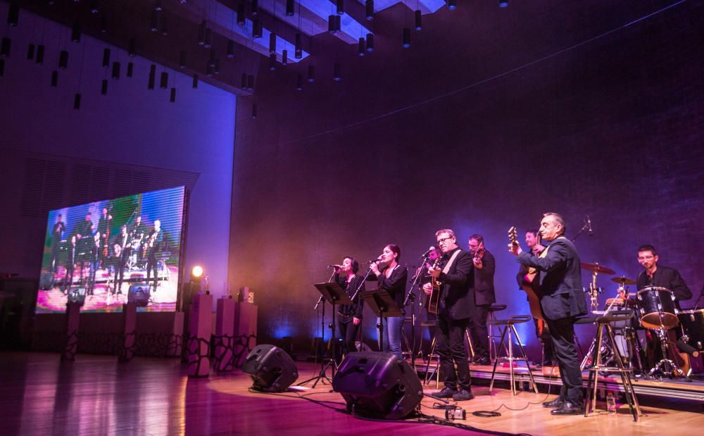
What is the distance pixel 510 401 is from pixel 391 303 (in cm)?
142

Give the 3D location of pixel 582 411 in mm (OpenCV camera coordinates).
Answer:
(1777, 1492, 3875)

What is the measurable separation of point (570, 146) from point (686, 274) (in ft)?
6.93

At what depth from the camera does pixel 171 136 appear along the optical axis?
38.8 feet

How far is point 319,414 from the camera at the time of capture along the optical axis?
3.79 m

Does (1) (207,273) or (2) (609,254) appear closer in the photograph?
(2) (609,254)

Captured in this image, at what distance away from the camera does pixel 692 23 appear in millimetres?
5820

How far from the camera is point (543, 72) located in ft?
23.5

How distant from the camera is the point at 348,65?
9.94 m

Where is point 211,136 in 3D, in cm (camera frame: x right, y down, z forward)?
(-339, -195, 1214)

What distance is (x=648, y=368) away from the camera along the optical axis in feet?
17.4

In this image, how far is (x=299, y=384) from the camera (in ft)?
18.5

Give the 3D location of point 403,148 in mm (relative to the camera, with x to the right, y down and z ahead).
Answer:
(891, -1205, 8781)

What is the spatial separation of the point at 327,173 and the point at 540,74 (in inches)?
173

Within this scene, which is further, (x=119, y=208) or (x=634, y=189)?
(x=119, y=208)

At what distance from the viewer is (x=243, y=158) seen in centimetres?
1192

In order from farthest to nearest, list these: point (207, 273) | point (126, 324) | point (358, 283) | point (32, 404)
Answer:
1. point (207, 273)
2. point (126, 324)
3. point (358, 283)
4. point (32, 404)

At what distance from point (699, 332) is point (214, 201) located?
386 inches

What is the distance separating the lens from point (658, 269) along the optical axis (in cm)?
531

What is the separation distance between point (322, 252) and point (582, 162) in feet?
16.2

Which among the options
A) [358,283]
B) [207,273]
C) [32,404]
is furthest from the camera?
[207,273]

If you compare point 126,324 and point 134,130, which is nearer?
point 126,324

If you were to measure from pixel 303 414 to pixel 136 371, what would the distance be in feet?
13.9
